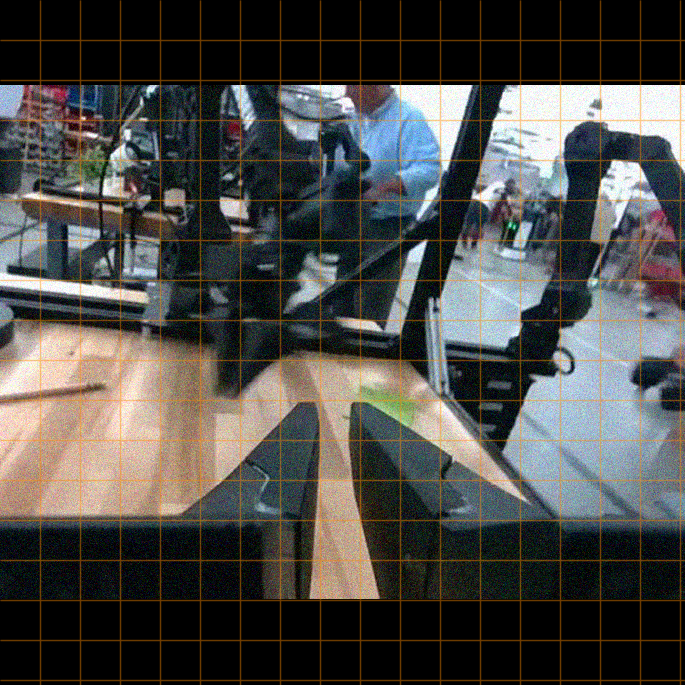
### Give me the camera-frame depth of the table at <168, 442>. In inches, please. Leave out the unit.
17

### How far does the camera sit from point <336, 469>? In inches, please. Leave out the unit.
18

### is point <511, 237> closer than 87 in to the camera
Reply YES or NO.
NO

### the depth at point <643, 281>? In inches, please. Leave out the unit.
214

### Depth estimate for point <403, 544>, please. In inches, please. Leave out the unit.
3

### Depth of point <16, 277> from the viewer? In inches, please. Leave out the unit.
28

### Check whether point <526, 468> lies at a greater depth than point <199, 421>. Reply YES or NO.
YES

